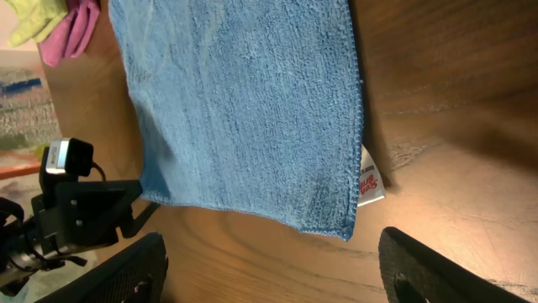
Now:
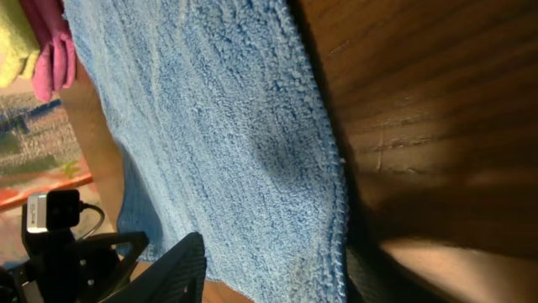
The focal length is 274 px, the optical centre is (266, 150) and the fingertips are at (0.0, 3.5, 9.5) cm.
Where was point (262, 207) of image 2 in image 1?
[294, 126]
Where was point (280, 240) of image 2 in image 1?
[304, 149]
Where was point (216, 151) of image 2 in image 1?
[259, 89]
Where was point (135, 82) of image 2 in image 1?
[179, 39]
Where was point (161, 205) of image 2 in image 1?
[175, 153]
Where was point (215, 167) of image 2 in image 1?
[256, 102]
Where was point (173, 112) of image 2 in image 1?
[222, 60]
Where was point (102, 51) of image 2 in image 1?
[142, 13]
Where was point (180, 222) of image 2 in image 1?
[195, 164]
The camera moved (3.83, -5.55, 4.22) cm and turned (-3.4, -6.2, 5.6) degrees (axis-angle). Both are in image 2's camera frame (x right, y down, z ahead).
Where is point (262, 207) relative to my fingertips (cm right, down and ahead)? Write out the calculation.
Same point in image 1: (294, 126)
Lens distortion: small
Without the rotation = (294, 126) rotated by (3.4, 6.2, -5.6) degrees = (321, 105)
Disparity in y = 105 - 207 = -102 px
Pixels from centre = 105 - 150 = -45 px
Depth = (focal length × move down - pixels from centre × move ahead) / disparity = (274 × (-5.55) - (-45) × 4.22) / (-102) = (-1520.7 - (-189.9)) / (-102) = -1330.8 / (-102) = 13.0 cm
Right of the camera = (x - centre x) × depth / focal length = (262 - 266) × 13.0 / 274 = -0.2 cm
Down from the camera = (y - centre y) × depth / focal length = (207 - 150) × 13.0 / 274 = 2.7 cm
From the fingertips = (right, down, depth) - fingertips = (-0.2, 2.7, 13.0) - (0.0, 3.5, 9.5) = (-0.2, -0.8, 3.5) cm
Would the fingertips close on that exact spot? no
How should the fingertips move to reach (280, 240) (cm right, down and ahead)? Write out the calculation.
Same point in image 1: (304, 149)
Lens distortion: small
Without the rotation = (304, 149) rotated by (3.4, 6.2, -5.6) degrees = (334, 127)
Disparity in y = 127 - 240 = -113 px
Pixels from centre = 127 - 150 = -23 px
Depth = (focal length × move down - pixels from centre × move ahead) / disparity = (274 × (-5.55) - (-23) × 4.22) / (-113) = (-1520.7 - (-97.06)) / (-113) = -1423.64 / (-113) = 12.6 cm
Right of the camera = (x - centre x) × depth / focal length = (280 - 266) × 12.6 / 274 = 0.6 cm
Down from the camera = (y - centre y) × depth / focal length = (240 - 150) × 12.6 / 274 = 4.1 cm
From the fingertips = (right, down, depth) - fingertips = (0.6, 4.1, 12.6) - (0.0, 3.5, 9.5) = (0.6, 0.6, 3.1) cm
Would the fingertips close on that exact spot? no
